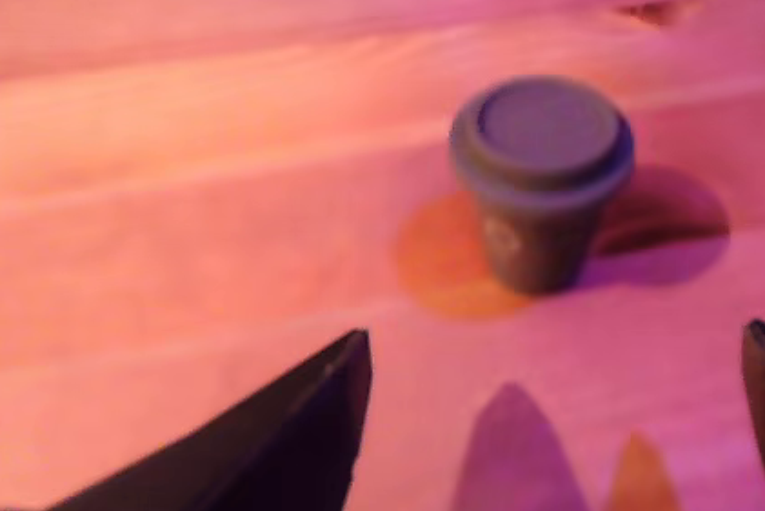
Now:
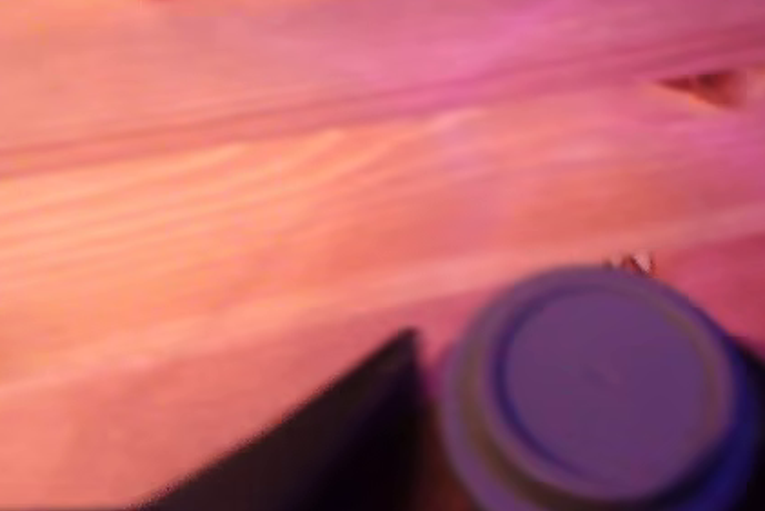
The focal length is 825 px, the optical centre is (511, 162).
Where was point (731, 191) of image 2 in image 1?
[660, 78]
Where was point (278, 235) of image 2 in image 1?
[335, 100]
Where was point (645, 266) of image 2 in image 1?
hidden
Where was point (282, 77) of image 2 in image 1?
[334, 2]
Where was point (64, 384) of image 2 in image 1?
[196, 182]
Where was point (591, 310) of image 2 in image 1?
[539, 93]
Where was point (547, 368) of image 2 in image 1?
[510, 119]
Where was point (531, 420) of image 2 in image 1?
[499, 141]
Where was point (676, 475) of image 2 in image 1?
[580, 164]
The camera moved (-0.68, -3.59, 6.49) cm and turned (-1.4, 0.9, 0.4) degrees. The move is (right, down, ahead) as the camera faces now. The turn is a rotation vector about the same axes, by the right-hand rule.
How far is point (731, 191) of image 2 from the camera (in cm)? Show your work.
Match in image 1: (660, 78)
Lens distortion: small
With the camera's turn undone = (660, 78) rotated by (1.4, -0.9, -0.4) degrees = (646, 57)
Shift in y = 57 - 191 = -134 px
Pixels from centre = 57 - 162 = -105 px
Depth = (focal length * move down - pixels from centre * move ahead) / shift = (825 * (-3.59) - (-105) * 6.49) / (-134) = (-2961.75 - (-681.45)) / (-134) = -2280.3 / (-134) = 17.0 cm
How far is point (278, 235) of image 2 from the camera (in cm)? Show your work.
Match in image 1: (335, 100)
Lens distortion: small
With the camera's turn undone = (335, 100) rotated by (1.4, -0.9, -0.4) degrees = (321, 81)
Shift in y = 81 - 235 = -154 px
Pixels from centre = 81 - 162 = -81 px
Depth = (focal length * move down - pixels from centre * move ahead) / shift = (825 * (-3.59) - (-81) * 6.49) / (-154) = (-2961.75 - (-525.69)) / (-154) = -2436.06 / (-154) = 15.8 cm
